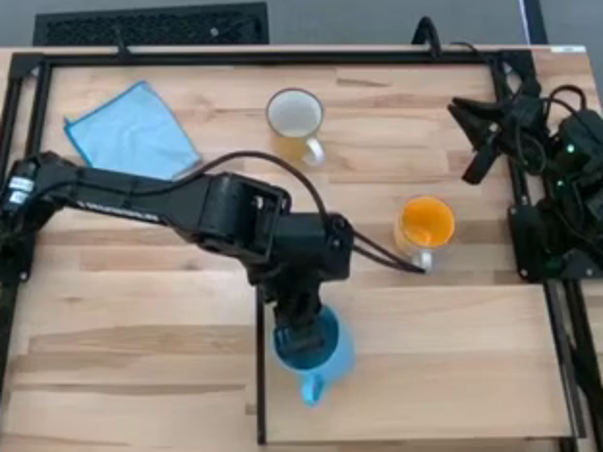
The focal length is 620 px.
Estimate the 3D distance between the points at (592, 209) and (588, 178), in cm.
4.2
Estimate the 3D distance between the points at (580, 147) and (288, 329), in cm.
45.7
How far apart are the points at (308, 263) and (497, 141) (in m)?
0.439
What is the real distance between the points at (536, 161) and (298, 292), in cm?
42.7
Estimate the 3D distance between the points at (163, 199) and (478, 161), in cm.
48.0
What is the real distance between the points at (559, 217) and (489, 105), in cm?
19.4
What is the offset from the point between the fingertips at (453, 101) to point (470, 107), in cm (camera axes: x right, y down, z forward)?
2.7, 0.9, -0.2
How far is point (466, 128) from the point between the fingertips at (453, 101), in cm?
4.7
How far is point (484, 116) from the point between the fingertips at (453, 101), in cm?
5.4
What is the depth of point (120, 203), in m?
0.622
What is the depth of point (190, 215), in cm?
60.2
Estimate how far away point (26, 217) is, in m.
0.668
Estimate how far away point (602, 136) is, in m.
0.810
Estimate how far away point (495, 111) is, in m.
0.934
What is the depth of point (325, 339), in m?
0.662
